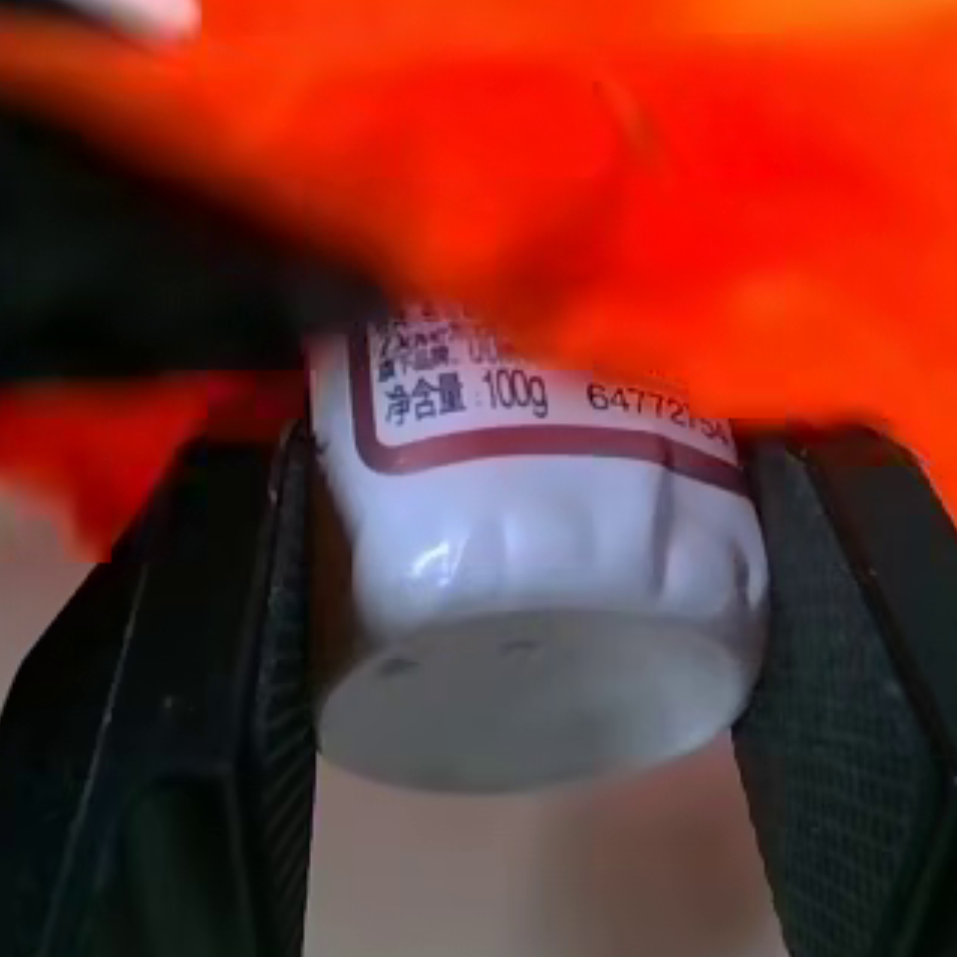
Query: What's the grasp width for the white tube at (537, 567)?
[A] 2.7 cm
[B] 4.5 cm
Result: A
